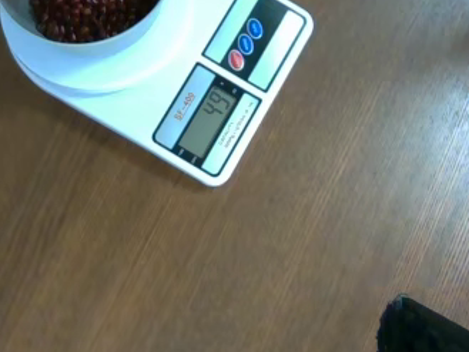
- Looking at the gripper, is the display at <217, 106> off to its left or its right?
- Right
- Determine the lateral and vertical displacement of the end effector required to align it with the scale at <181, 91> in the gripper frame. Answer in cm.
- 0.7 cm to the right and 3.5 cm down
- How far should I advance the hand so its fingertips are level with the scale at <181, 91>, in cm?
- Around 25.4 cm
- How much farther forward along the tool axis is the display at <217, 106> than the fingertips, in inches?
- Around 9.8 in
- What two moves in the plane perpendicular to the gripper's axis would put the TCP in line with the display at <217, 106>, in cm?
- 3.4 cm to the right and 4.5 cm down
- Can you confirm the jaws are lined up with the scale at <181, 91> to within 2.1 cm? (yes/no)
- No
